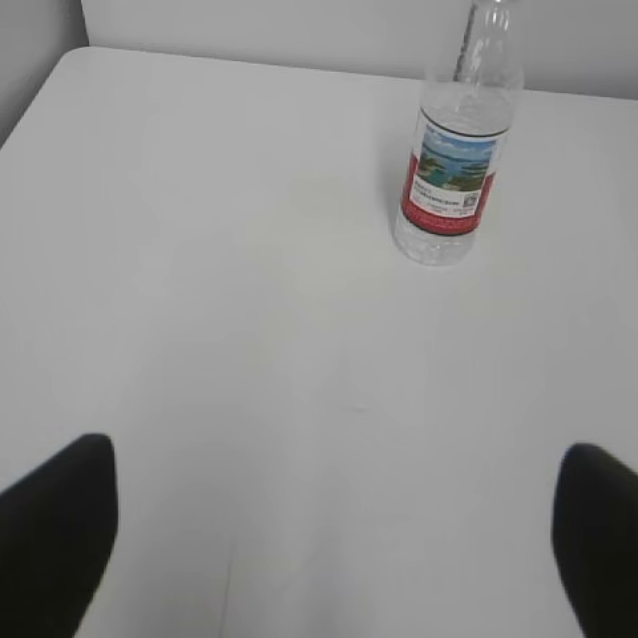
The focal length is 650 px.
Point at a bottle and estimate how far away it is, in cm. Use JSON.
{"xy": [471, 96], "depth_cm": 40.9}
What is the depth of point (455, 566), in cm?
35.1
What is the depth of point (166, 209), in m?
0.535
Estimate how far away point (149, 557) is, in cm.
34.4
